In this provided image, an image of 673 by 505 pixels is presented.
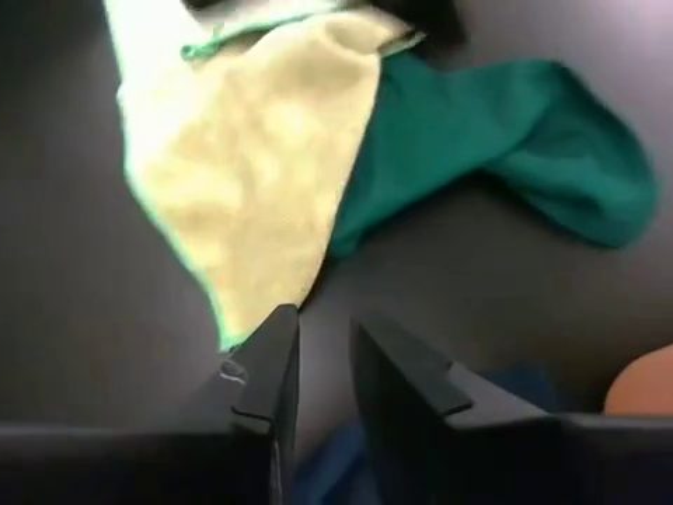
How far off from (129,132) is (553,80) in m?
0.255

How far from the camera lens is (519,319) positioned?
0.266 metres

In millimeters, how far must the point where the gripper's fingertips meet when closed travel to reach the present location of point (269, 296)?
156

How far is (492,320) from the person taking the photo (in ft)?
0.872

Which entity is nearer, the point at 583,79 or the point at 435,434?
the point at 435,434

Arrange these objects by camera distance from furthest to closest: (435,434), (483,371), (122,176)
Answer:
(122,176)
(483,371)
(435,434)

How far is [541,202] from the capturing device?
0.904ft

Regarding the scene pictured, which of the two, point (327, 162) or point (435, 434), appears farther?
point (327, 162)

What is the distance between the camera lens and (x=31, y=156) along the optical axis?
312 millimetres

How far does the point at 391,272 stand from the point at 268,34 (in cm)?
16.5

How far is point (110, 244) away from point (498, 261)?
0.244 metres

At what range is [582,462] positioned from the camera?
0.128ft

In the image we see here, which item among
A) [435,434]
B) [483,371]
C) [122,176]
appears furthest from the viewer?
[122,176]

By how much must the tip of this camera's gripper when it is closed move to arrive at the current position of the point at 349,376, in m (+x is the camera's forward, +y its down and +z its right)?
(0.149, 0.051, 0.008)

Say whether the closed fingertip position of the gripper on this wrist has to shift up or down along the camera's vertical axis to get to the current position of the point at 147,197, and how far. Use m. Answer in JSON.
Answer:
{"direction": "up", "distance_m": 0.053}

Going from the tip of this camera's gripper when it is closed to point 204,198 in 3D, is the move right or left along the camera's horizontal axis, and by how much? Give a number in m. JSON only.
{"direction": "left", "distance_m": 0.078}

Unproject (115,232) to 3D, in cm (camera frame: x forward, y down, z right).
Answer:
(29.1, -1.4, -14.7)

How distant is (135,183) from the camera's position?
27.2 cm

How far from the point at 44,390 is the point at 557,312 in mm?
305

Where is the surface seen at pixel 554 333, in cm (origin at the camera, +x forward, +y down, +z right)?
(26.3, 4.4, 11.9)

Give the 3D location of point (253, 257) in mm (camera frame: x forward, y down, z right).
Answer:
(264, 3, -49)

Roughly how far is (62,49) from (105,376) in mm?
262

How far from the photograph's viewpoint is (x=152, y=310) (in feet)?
0.897

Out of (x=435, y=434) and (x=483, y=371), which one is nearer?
(x=435, y=434)

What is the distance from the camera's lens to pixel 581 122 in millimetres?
266

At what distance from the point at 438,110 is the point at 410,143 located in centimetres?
2.7

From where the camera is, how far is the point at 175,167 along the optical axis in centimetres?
26.6
